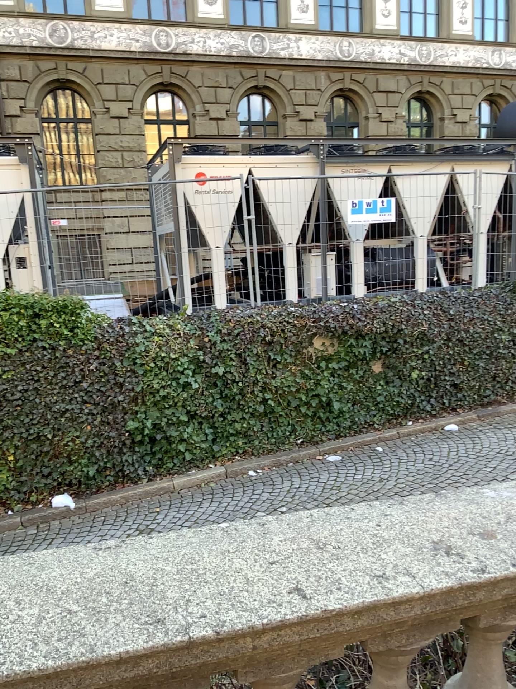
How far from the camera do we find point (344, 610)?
37.4 inches

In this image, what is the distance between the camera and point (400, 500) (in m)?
1.27

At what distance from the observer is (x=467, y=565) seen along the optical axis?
1025mm

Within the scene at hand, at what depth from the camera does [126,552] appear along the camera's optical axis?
1.05m

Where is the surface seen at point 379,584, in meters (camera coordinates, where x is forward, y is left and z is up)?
(0.97, -0.21, -0.42)

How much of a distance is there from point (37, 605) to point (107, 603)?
0.11m

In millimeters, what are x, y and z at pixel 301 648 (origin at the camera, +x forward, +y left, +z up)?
(1007, -78, -550)

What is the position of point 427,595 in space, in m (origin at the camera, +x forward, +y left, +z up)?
(0.99, -0.30, -0.45)

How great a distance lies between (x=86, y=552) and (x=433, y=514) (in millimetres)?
701

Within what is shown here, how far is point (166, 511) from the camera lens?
126cm

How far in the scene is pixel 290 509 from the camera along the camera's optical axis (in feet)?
4.09

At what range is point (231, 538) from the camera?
1104 mm

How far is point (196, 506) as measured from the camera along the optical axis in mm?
1285

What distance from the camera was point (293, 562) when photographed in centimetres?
102
